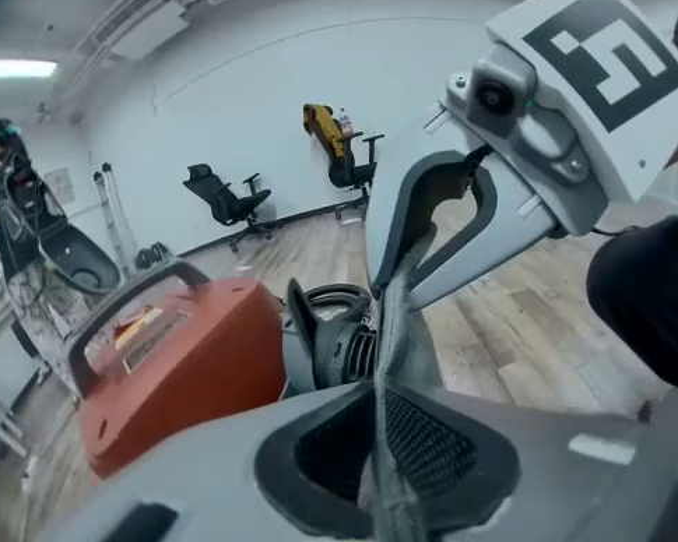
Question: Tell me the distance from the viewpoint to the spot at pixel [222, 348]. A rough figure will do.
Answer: 11 centimeters from the camera.

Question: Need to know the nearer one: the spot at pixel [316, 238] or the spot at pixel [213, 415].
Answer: The closer one is the spot at pixel [213, 415].

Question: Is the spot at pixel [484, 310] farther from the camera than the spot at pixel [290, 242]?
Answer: No

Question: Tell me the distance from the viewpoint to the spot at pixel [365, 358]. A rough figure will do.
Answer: Roughly 12 centimeters from the viewpoint.

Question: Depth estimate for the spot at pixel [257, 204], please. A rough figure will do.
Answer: Looks like 234 centimeters.

